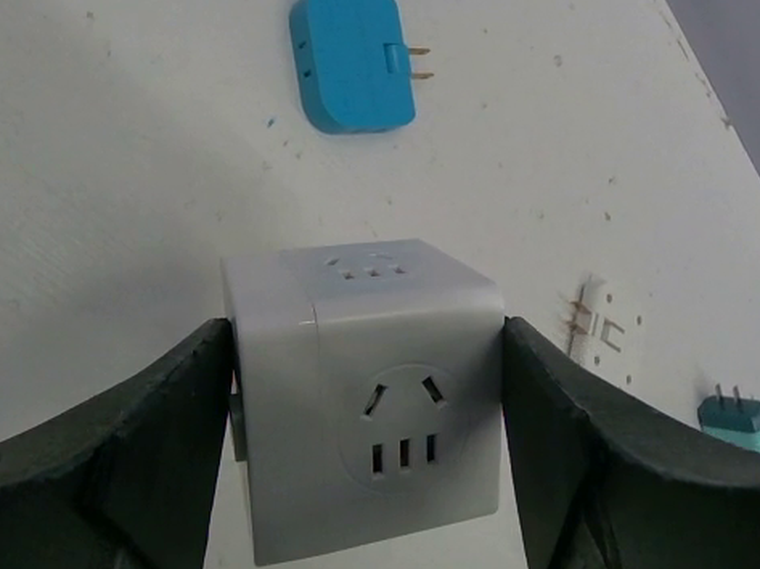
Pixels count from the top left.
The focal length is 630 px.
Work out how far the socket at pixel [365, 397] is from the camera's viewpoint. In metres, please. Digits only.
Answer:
0.129
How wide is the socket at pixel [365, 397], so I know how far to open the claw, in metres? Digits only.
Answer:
0.056
